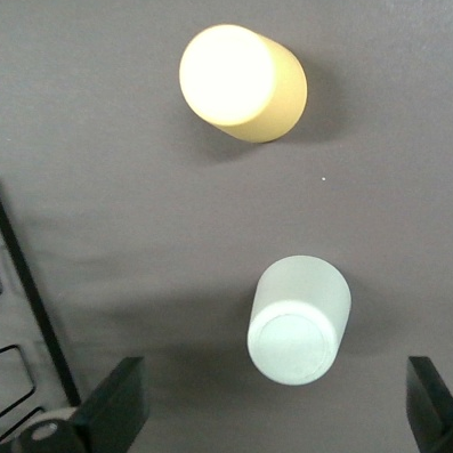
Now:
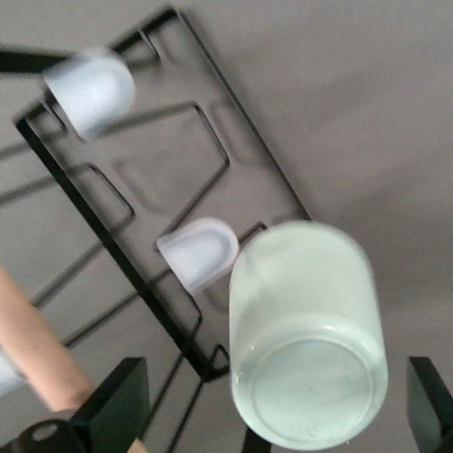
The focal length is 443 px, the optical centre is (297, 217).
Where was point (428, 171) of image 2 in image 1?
[150, 340]
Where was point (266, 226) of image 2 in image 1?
[25, 344]
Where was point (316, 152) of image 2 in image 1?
[71, 302]
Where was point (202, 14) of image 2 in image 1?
[8, 185]
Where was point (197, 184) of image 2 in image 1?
out of view
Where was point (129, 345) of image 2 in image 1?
out of view
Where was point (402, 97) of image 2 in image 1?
[139, 283]
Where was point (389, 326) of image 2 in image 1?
hidden
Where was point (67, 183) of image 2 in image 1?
out of view
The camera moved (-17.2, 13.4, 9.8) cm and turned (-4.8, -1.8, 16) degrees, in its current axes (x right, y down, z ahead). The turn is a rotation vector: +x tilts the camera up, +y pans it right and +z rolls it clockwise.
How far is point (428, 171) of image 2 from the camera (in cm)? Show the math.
In image 1: (150, 340)
Lens distortion: small
Without the rotation = (150, 340) rotated by (4.8, 1.8, -16) degrees = (201, 333)
Parallax in x = 201 - 428 = -227 px
Pixels from centre = 201 - 297 = -96 px
Depth = (focal length * move right - pixels from centre * move ahead) / parallax = (443 * (-17.2) - (-96) * 9.8) / (-227) = (-7619.6 - (-940.8)) / (-227) = -6678.8 / (-227) = 29.4 cm
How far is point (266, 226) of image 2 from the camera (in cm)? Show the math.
In image 1: (25, 344)
Lens distortion: small
Without the rotation = (25, 344) rotated by (4.8, 1.8, -16) degrees = (89, 368)
Parallax in x = 89 - 266 = -177 px
Pixels from centre = 89 - 297 = -208 px
Depth = (focal length * move right - pixels from centre * move ahead) / parallax = (443 * (-17.2) - (-208) * 9.8) / (-177) = (-7619.6 - (-2038.4)) / (-177) = -5581.2 / (-177) = 31.5 cm
